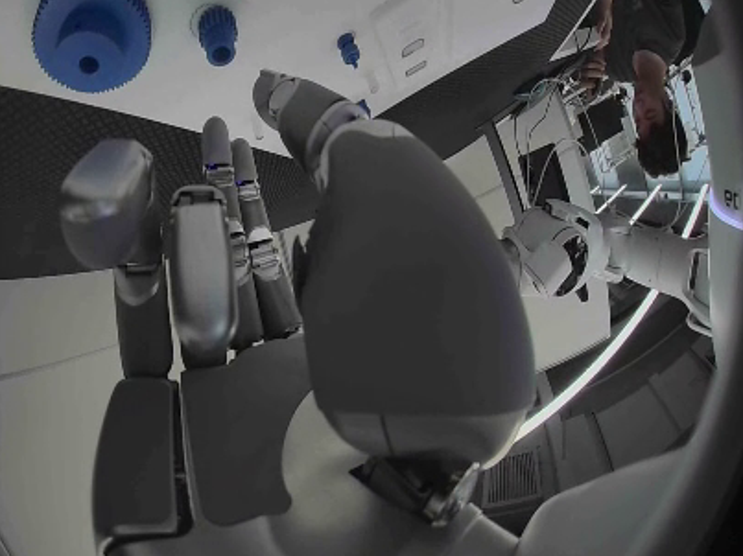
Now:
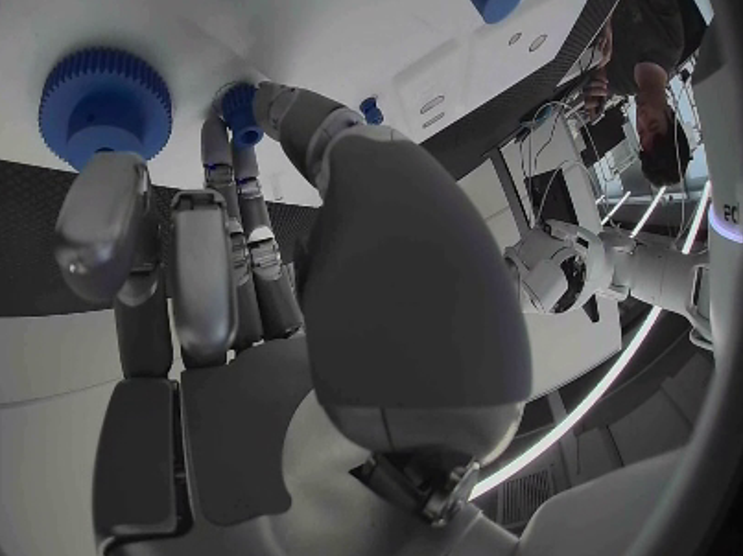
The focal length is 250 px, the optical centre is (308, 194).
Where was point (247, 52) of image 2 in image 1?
out of view
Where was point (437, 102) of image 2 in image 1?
[418, 46]
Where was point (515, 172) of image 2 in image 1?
[509, 150]
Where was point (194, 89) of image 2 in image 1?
[172, 10]
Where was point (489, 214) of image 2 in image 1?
[481, 192]
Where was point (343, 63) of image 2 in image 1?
out of view
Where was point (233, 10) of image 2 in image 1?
out of view
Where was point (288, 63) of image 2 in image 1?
out of view
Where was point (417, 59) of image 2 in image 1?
out of view
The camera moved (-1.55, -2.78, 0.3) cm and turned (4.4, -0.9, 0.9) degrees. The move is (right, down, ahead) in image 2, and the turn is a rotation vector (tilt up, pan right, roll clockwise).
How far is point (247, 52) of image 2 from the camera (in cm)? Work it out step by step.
Match in image 1: out of view, so can't triangulate
Estimated depth ≈ 10.6 cm
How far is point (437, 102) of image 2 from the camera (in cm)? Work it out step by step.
Match in image 1: (418, 46)
Lens distortion: too large to triangulate
Estimated depth ≈ 21.2 cm
